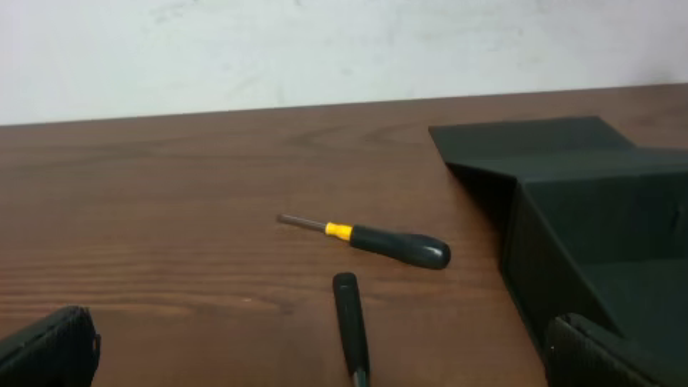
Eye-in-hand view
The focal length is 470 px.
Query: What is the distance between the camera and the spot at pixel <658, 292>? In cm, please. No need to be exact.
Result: 32 centimetres
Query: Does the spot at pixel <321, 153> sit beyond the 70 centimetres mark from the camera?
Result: no
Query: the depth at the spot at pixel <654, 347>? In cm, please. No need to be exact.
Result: 29 centimetres
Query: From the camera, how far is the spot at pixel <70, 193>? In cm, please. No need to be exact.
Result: 46 centimetres
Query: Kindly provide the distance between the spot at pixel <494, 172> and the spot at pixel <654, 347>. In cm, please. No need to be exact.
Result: 14 centimetres
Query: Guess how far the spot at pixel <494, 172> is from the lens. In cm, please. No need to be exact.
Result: 35 centimetres
